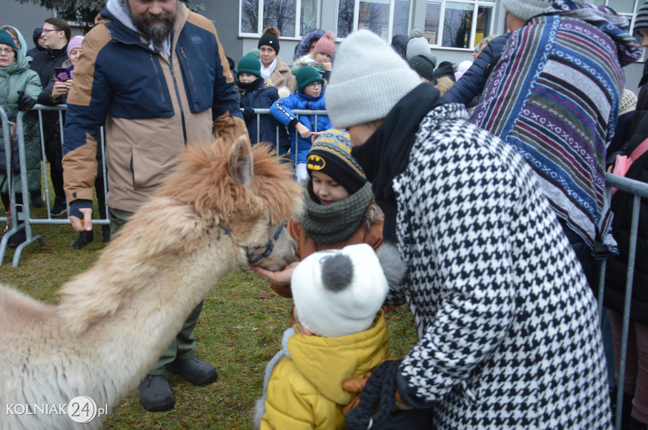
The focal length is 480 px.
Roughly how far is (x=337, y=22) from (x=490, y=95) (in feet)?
55.4

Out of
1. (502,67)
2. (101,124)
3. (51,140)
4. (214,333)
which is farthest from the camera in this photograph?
(51,140)

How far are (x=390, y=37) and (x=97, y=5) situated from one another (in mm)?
10990

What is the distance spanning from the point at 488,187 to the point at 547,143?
77 cm

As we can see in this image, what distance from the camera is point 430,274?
160cm

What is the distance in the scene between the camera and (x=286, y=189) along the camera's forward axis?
2.32 meters

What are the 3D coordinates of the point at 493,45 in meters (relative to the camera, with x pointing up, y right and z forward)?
(1.65, 1.65, 4.70)

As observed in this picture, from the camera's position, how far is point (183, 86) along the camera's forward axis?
3234mm

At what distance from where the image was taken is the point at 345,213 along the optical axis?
2648 mm

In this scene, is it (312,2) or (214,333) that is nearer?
(214,333)

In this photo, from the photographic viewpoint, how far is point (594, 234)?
2.11 metres

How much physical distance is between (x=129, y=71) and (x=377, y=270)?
2257 millimetres

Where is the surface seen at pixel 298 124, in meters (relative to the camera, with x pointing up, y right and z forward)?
(1.18, -0.33, 6.32)

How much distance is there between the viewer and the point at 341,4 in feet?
58.0

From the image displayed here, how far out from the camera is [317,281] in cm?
169

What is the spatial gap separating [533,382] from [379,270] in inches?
23.5

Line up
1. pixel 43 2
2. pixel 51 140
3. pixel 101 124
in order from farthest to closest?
pixel 43 2 > pixel 51 140 > pixel 101 124

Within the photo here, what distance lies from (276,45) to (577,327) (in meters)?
8.57

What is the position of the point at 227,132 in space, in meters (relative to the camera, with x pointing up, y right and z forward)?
(0.65, -0.75, 3.79)

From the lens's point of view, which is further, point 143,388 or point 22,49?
point 22,49

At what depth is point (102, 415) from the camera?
2.06 metres

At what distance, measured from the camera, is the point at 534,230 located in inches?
57.9

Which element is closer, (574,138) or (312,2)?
(574,138)
